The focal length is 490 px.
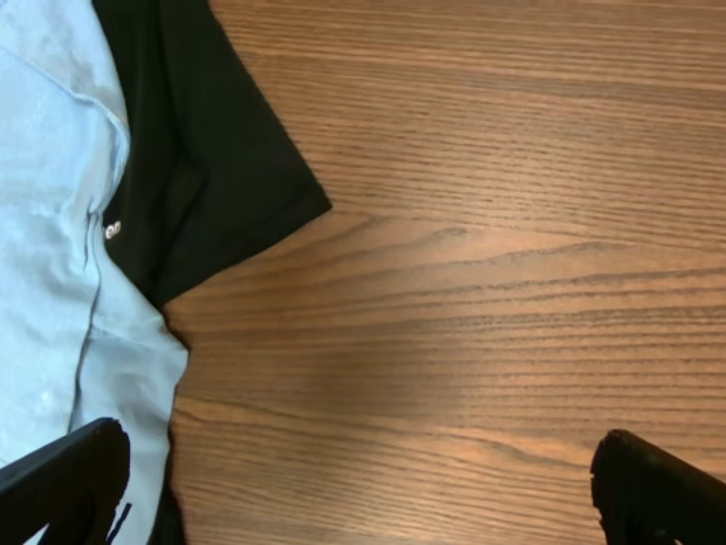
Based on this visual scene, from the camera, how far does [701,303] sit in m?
0.285

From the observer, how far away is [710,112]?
28.0 cm

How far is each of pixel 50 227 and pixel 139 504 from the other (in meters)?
0.167

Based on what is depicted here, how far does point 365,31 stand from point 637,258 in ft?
0.683

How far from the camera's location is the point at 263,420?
0.987 ft

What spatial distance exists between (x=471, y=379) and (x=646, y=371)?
0.339ft

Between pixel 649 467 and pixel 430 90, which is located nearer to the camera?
pixel 649 467

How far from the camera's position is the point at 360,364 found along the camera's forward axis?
0.973 ft

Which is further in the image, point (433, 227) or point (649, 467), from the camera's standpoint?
point (433, 227)

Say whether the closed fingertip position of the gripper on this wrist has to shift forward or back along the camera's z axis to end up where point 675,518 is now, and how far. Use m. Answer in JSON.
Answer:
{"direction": "back", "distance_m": 0.023}

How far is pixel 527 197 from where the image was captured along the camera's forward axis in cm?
28.8

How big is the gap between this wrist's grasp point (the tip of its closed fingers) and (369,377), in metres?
0.204

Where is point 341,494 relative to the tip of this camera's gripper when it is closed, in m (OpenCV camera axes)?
(-0.013, 0.102, 0.205)

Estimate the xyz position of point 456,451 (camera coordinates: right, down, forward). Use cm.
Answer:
(5.6, 10.8, 29.6)

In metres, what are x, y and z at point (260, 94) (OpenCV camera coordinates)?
(-0.061, -0.106, 0.292)

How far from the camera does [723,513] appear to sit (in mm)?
63

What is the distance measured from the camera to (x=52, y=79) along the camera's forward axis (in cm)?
27.2

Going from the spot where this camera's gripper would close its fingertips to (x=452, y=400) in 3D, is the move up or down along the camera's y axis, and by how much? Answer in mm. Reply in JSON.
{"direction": "down", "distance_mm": 43}

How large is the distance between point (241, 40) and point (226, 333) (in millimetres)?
177

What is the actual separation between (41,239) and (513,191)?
0.870 feet

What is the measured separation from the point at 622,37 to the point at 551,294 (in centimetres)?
15.4

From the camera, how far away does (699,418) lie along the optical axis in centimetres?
28.7

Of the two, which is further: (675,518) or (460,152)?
(460,152)

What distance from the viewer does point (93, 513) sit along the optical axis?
3.32 inches

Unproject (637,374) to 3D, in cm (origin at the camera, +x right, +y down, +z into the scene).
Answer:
(16.2, 6.0, 28.8)
